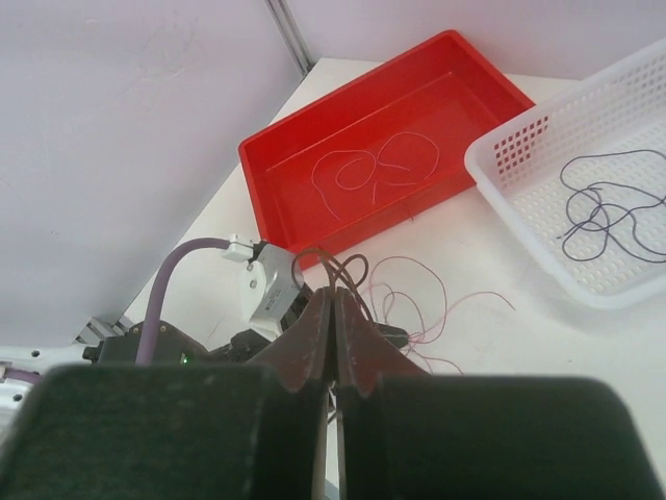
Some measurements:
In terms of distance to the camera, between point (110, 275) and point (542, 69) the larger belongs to point (110, 275).
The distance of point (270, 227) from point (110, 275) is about 38.8 centimeters.
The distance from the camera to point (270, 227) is 64.9 centimeters.
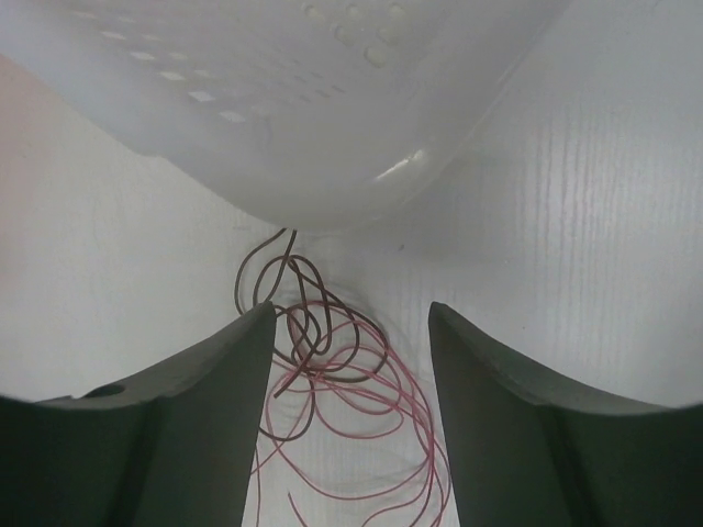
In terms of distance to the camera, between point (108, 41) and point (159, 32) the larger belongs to point (159, 32).
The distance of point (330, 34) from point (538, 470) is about 18.4 centimeters.
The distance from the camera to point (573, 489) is 5.7 centimeters.
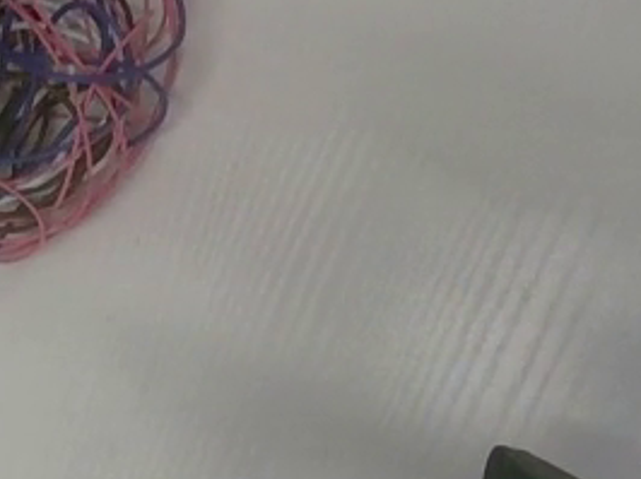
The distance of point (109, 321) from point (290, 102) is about 8.0 centimeters.
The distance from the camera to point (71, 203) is 26.7 centimeters.
